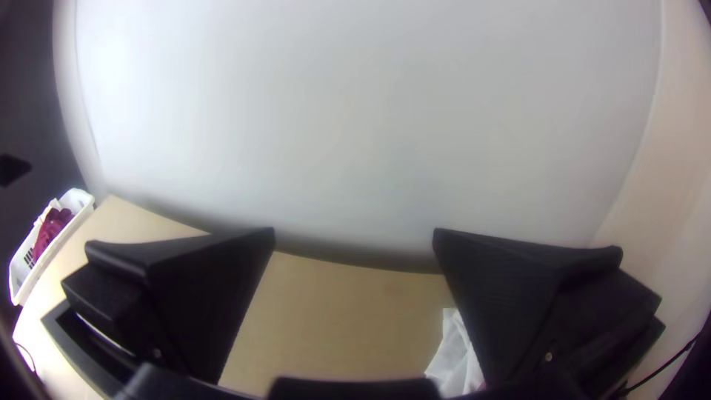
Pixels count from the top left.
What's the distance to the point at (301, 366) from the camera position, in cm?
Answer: 28.2
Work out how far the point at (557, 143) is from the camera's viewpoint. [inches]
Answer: 15.1
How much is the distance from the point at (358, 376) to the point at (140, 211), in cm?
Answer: 67.1
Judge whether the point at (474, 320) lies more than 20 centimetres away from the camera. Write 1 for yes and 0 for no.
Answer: 0
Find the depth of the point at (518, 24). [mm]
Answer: 297
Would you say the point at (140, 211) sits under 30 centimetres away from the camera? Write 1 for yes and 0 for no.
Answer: 0
